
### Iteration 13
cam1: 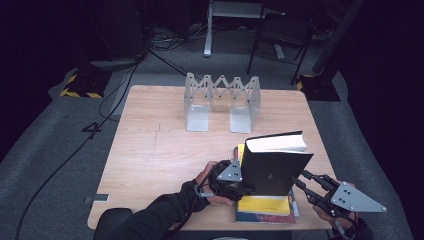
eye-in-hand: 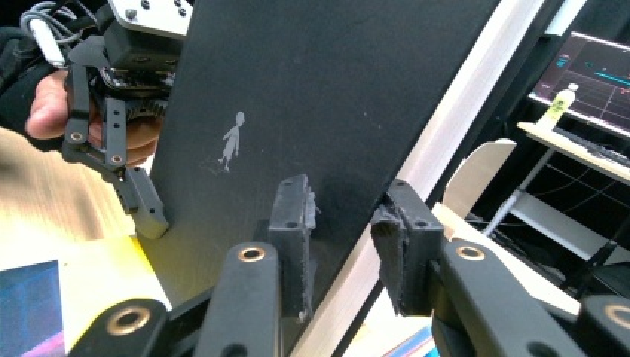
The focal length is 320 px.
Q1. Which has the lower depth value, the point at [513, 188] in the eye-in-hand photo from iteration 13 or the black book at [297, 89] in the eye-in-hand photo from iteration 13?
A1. The black book at [297, 89] in the eye-in-hand photo from iteration 13.


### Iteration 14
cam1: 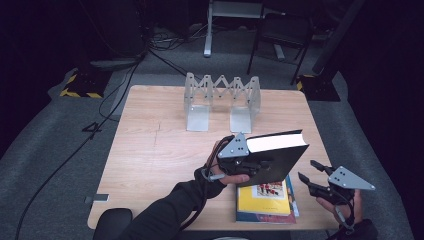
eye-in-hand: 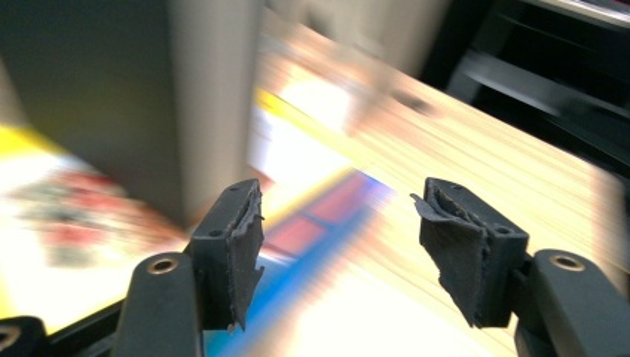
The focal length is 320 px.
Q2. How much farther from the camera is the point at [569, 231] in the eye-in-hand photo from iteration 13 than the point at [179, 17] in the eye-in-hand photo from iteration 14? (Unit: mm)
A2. 1565mm.

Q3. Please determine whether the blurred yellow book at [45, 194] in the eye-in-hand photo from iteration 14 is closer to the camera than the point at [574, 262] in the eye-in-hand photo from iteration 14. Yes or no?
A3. No.

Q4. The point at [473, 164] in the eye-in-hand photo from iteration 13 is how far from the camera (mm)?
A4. 344mm.

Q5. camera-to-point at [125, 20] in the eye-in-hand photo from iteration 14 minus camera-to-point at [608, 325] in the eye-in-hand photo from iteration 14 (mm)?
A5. 94mm.

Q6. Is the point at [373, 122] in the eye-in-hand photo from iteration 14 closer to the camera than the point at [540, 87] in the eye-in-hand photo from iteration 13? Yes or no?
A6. Yes.

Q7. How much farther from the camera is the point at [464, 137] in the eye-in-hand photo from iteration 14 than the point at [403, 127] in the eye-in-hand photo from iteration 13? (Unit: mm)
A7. 333mm.

